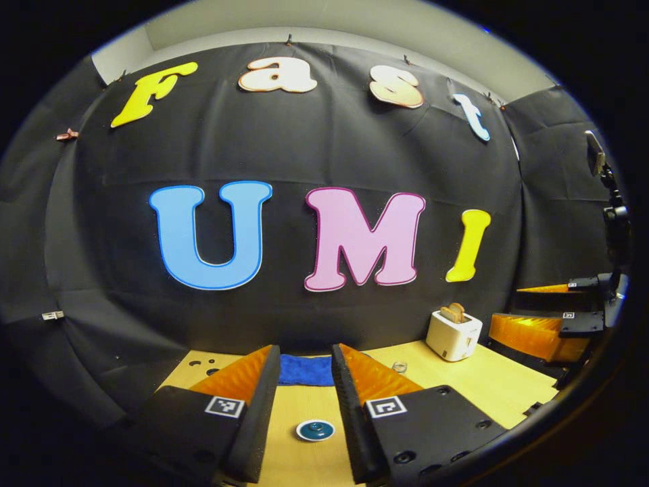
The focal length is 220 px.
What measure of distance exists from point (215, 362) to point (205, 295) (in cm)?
33.2

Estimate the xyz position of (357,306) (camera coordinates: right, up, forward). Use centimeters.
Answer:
(10.6, -21.9, 65.0)

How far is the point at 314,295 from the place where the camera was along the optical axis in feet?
2.016

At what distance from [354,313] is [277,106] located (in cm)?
74.1

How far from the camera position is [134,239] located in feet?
1.448

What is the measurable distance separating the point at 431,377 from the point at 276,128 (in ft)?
3.177

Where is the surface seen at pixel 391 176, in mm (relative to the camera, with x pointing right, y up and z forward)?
(194, 219, 584)

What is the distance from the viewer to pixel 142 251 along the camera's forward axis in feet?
1.496

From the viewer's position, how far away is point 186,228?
1.559ft

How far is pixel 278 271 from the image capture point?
1.892 ft

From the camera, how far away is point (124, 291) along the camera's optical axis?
0.457 meters

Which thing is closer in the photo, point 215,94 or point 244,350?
point 215,94

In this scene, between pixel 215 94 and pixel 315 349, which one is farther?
pixel 315 349

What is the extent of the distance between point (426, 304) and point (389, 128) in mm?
679

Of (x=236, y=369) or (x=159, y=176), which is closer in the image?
(x=236, y=369)

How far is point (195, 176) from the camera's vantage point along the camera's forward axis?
470 mm

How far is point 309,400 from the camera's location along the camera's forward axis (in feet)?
1.509
